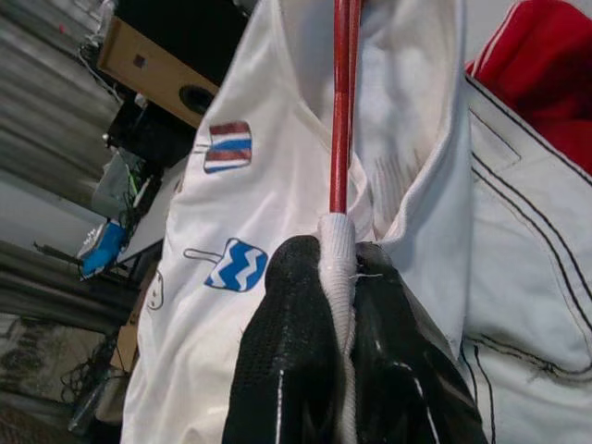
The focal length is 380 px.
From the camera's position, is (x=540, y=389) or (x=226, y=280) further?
(x=226, y=280)

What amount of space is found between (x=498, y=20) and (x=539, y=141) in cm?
20.5

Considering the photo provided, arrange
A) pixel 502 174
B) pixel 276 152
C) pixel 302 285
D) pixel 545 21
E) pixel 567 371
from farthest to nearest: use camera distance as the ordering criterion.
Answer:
pixel 545 21 > pixel 276 152 > pixel 502 174 > pixel 567 371 > pixel 302 285

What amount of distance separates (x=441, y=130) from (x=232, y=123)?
13.4cm

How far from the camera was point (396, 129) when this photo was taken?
158 millimetres

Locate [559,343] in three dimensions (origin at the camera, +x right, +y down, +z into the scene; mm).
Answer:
(89, 41, 127)

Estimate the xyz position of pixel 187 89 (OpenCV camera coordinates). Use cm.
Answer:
(-29.6, -35.4, 99.2)

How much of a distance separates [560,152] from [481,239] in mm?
70

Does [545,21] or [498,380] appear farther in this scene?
[545,21]

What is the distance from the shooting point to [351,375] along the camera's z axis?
0.07m

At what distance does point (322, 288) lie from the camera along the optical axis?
0.229ft

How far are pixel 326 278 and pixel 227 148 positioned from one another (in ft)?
0.61

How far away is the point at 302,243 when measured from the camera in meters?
0.08

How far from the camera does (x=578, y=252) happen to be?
14.3 centimetres

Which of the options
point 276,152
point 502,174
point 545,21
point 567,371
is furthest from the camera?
point 545,21

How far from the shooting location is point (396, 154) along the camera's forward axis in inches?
6.09

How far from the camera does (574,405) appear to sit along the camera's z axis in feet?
0.42

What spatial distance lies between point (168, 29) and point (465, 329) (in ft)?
3.22

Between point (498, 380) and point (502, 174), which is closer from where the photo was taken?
point (498, 380)

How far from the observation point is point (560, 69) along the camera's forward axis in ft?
0.80

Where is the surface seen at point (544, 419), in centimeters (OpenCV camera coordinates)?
(8.5, 6.8, 12.8)

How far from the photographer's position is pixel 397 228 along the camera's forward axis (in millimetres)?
136

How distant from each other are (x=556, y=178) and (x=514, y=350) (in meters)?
0.08
